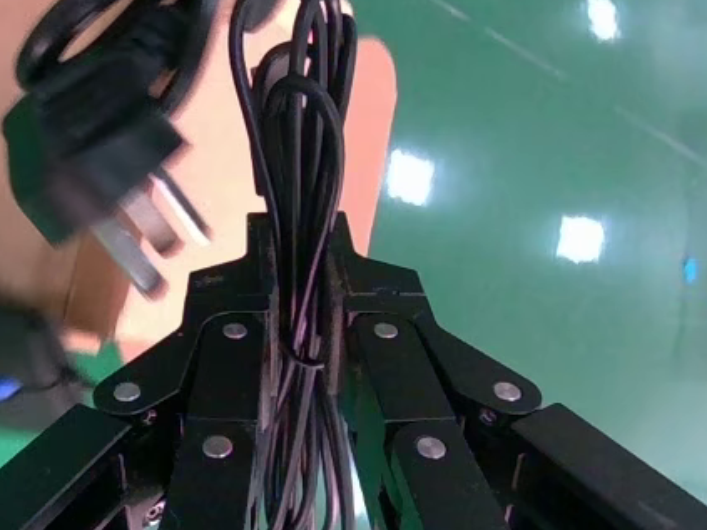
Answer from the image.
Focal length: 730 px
Q1. Now determine: the point at (226,179) or the point at (144,438), which is farther from the camera?
A1. the point at (226,179)

Q2. How far is the point at (654,341) from me, looking through this camera? Roughly is fine.
A2. 89 centimetres

Q3. How far from the camera would you say the point at (657,91) is? Roughly is fine.
A3. 90 centimetres

Q4. In this picture, how far from the camera is the point at (587,79)? Roughly is fine.
A4. 79 centimetres

Q5. Which is the far one, the point at (572,186) or the point at (218,353)?
A5. the point at (572,186)

Q6. For the log: distance between the point at (572,186) and the point at (144,438)? Roughly is fine.
A6. 73 centimetres

